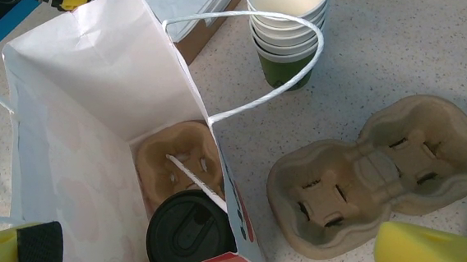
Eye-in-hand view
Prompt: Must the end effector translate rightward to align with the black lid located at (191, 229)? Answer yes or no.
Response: no

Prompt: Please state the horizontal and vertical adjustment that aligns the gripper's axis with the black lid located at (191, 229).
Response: 1.9 cm left, 14.6 cm down

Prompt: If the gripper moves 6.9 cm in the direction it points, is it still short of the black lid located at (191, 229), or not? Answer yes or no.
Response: yes

